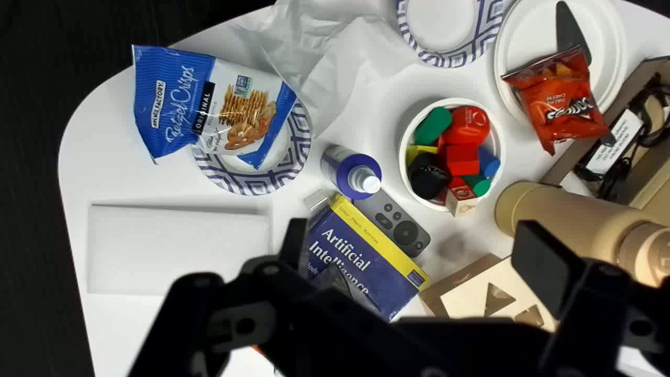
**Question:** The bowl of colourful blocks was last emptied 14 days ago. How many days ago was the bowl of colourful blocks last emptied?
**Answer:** The bowl of colourful blocks was last emptied 14 days ago.

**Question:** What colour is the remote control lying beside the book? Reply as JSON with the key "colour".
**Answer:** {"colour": "grey"}

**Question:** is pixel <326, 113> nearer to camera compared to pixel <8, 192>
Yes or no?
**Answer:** Yes.

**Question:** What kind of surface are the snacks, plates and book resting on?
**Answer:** They are resting on a white tabletop with rounded corners.

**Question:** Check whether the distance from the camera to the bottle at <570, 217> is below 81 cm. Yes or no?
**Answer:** Yes.

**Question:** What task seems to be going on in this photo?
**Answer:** A robot gripper handling objects on a cluttered table

